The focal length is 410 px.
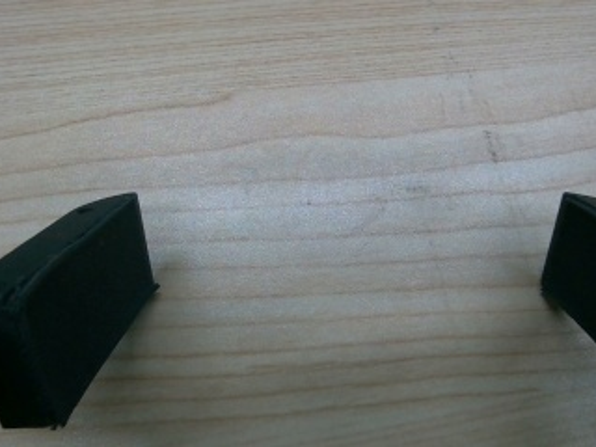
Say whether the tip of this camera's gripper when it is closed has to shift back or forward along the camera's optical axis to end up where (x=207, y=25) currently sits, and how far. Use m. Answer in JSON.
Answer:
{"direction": "forward", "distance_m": 0.022}

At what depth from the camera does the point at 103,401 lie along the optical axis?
9.0 centimetres

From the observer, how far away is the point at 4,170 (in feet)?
0.369

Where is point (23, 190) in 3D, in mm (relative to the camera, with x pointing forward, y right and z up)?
(110, -72, 9)

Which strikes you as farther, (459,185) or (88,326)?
(459,185)

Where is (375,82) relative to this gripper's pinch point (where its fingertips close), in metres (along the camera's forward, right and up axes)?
(0.011, 0.012, 0.037)

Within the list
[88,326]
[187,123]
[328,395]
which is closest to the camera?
[88,326]

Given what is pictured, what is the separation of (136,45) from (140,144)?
0.036 metres

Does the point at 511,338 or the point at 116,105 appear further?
the point at 116,105

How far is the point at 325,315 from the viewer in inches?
3.73

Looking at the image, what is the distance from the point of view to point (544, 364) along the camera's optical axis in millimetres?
88

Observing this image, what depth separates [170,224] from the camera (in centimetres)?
10.5

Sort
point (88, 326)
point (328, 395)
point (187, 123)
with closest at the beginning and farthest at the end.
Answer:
1. point (88, 326)
2. point (328, 395)
3. point (187, 123)

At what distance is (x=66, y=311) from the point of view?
6.3cm

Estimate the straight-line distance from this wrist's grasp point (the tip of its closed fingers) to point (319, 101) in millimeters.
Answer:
33

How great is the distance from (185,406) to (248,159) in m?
0.062

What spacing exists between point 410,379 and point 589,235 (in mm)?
47

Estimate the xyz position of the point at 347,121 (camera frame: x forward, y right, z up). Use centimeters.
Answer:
(11.4, 1.4, 2.9)

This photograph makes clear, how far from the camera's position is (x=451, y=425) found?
0.278 feet

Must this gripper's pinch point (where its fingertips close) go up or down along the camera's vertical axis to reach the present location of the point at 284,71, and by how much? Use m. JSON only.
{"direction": "up", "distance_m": 0.041}

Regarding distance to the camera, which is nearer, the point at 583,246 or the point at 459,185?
the point at 583,246

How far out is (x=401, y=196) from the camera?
0.105 metres

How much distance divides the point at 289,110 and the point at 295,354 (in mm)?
66

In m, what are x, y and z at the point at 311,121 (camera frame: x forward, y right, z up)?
(0.114, 0.004, 0.029)

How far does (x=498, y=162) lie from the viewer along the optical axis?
0.352ft

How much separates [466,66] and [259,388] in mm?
107

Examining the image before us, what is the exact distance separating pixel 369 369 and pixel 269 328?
0.025 metres
